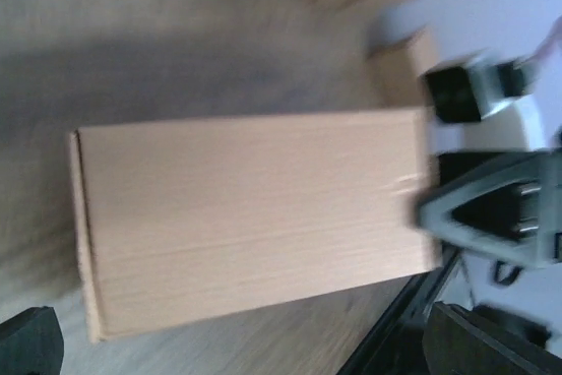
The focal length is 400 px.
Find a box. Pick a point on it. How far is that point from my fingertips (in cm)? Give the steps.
Where the fingertips would meet: at (243, 328), depth ≈ 9.5 cm
Box: at (210, 217), depth ≈ 17.8 cm
Ahead = object depth - fingertip depth = 17.8 - 9.5 = 8.3 cm
Right of the fingertips ≈ -1.4 cm
Down from the fingertips ≈ -1.9 cm
Straight-line distance = sqrt(ahead^2 + right^2 + down^2) = sqrt(8.3^2 + (-1.4)^2 + (-1.9)^2) = 8.6 cm
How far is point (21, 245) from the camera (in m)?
0.220
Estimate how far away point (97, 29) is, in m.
0.274
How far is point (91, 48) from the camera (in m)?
0.269
